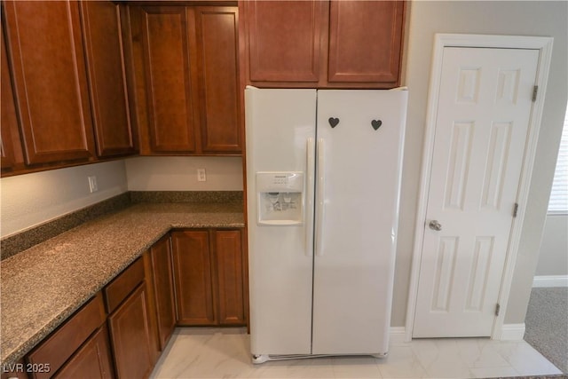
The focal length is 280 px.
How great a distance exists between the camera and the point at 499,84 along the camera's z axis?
5.93 feet

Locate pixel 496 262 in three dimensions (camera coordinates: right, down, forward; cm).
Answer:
(157, 54, 207)

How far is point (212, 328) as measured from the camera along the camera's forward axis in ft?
7.48

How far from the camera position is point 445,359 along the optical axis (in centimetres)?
201

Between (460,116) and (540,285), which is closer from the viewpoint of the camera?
(460,116)

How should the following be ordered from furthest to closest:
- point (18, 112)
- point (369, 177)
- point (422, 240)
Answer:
point (422, 240) > point (369, 177) > point (18, 112)

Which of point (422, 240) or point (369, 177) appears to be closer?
point (369, 177)

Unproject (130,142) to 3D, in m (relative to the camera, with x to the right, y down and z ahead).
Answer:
(-1.14, -0.35, 2.07)

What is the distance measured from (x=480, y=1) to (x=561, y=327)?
2616 mm

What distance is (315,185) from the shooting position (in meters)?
1.67

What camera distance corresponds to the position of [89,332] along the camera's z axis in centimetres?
117

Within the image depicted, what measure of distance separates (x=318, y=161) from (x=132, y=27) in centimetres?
168

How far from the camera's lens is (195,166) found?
2514mm

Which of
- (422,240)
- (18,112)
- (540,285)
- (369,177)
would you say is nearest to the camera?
(18,112)

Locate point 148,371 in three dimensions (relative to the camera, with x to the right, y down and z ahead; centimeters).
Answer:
(-82, 111, 170)

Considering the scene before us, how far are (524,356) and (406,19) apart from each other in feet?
8.17

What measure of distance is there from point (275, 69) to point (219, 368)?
1.99 m

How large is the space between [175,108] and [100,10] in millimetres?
711

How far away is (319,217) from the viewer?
169 centimetres

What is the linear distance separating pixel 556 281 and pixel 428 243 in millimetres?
2088

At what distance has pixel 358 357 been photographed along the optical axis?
2020 millimetres

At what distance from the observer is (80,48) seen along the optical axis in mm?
1536
